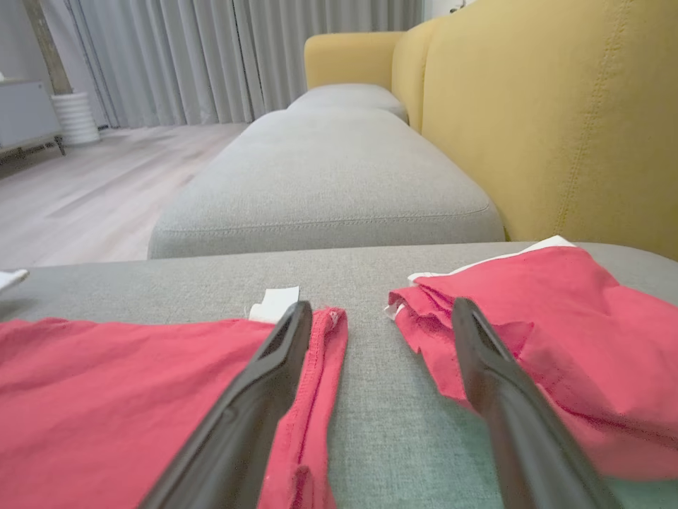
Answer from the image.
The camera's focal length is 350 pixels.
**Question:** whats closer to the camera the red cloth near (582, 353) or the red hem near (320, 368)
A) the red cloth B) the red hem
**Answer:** A

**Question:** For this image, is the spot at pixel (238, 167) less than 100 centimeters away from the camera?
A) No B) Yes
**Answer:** B

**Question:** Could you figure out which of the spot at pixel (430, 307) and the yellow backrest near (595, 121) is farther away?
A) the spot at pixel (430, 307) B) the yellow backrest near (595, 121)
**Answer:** B

